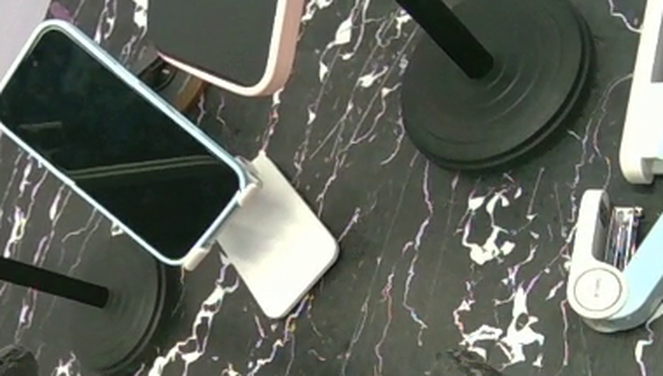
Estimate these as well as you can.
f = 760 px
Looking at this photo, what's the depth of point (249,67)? Looking through the camera, point (249,67) is about 280 mm away.
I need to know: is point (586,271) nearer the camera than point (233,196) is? yes
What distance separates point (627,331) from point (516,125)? A straight line from point (627,331) to point (516,125) would be 122 mm long.
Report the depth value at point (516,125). Along the camera's viewing axis, point (516,125) is 418 mm out.
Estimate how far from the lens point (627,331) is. From the viewpoint of this photo, point (627,331) is 361 mm away.
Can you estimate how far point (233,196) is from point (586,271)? Measured point to point, point (586,271) and point (233,196) are 197 mm apart.
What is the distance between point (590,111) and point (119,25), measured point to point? The straight-line distance between point (590,111) and point (119,25) is 462 mm.
